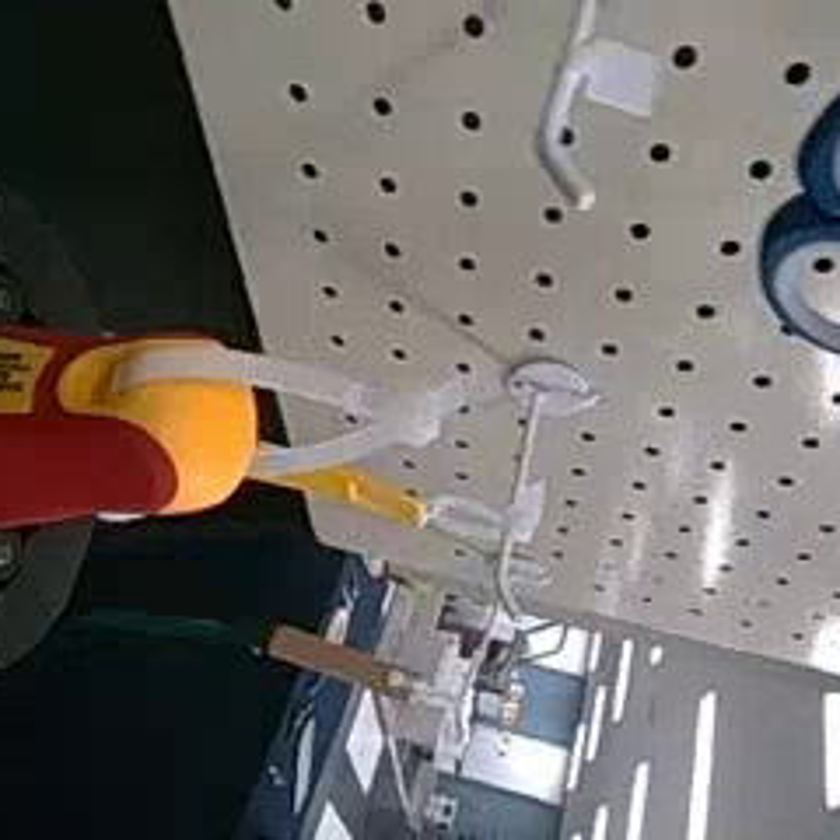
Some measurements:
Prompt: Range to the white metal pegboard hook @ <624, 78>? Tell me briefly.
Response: Approximately 14.1 centimetres.

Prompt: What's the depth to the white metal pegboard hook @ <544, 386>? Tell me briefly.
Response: Maybe 31.5 centimetres.

